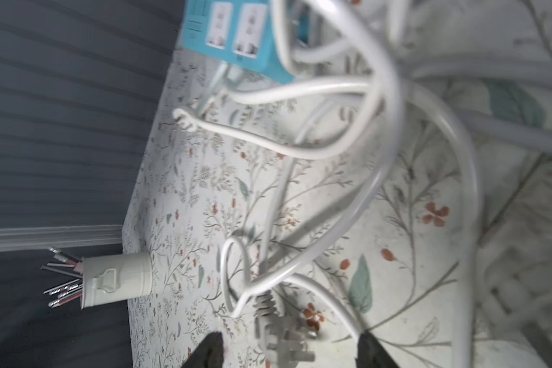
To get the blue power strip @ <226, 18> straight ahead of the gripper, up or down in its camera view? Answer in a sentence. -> For pointing at the blue power strip @ <226, 18>, the required shift in the wrist image is up.
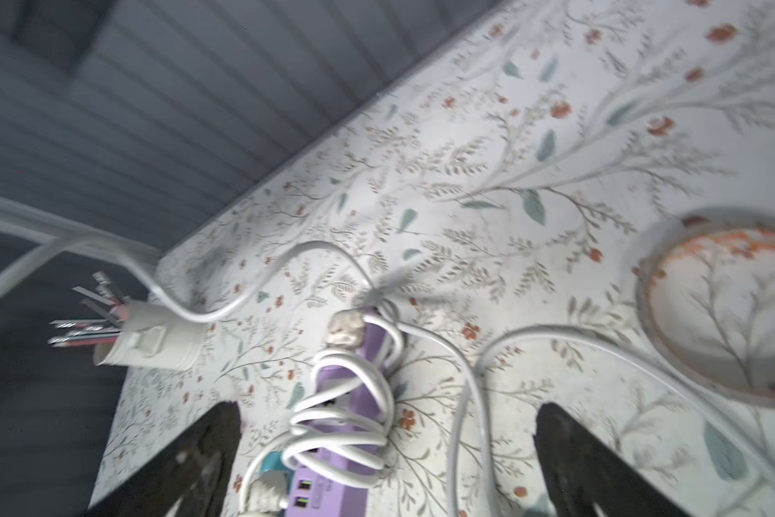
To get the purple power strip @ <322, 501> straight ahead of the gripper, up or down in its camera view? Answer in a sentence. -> For pointing at the purple power strip @ <322, 501>, the required shift in the wrist image is down.
